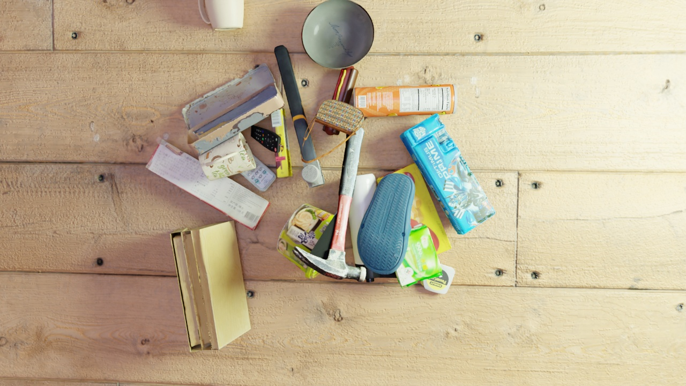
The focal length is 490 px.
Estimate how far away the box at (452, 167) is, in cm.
103.3
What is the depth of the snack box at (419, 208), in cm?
105.6
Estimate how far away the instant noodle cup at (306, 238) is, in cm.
102.4
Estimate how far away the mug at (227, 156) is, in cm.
100.5
